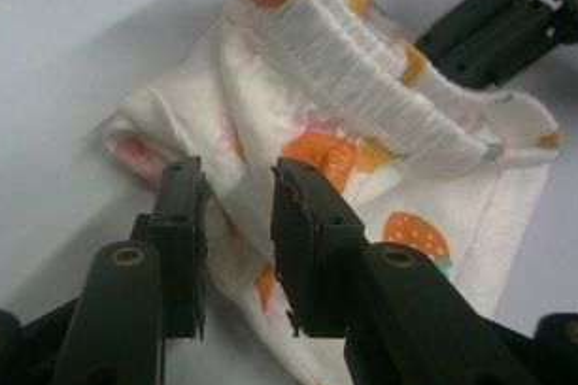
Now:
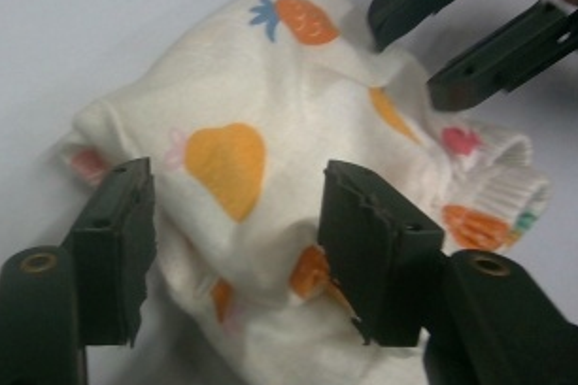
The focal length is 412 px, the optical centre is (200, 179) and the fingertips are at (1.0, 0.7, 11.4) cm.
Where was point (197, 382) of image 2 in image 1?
[245, 369]
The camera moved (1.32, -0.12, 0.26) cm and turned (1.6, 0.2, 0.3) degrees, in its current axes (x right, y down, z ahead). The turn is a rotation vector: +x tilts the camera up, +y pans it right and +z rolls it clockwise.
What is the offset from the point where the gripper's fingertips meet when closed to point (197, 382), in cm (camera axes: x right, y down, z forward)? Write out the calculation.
Same point in image 1: (245, 369)
Lens distortion: small
With the camera's turn undone = (245, 369) rotated by (-1.6, -0.2, -0.3) degrees = (245, 383)
Shift in x = 245 - 197 = 48 px
Pixels from centre = 245 - 200 = 45 px
Depth = (focal length * move right - pixels from centre * move ahead) / shift = (412 * 1.32 - 45 * 0.26) / 48 = (543.84 - 11.7) / 48 = 532.14 / 48 = 11.1 cm
Right of the camera = (x - centre x) * depth / focal length = (197 - 200) * 11.1 / 412 = -0.1 cm
Down from the camera = (y - centre y) * depth / focal length = (382 - 179) * 11.1 / 412 = 5.5 cm
From the fingertips = (right, down, depth) - fingertips = (-0.1, 5.5, 11.1) - (1.0, 0.7, 11.4) = (-1.1, 4.8, -0.3) cm
Would closing now pinch that exact spot? no
